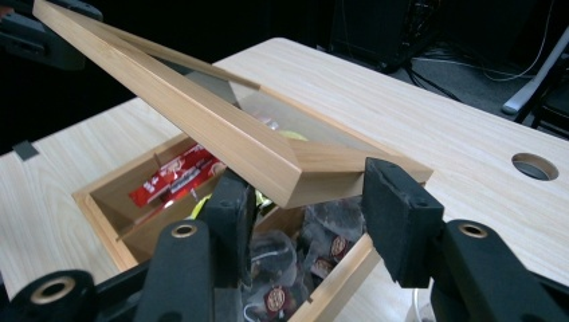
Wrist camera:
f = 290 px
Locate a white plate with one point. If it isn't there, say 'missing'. missing
Where in the image can you see any tea bags? If it isn't there, say 'missing'. (x=316, y=247)
For this image, determine the depth of the point at (x=385, y=189). In cm, please. about 7.9 centimetres
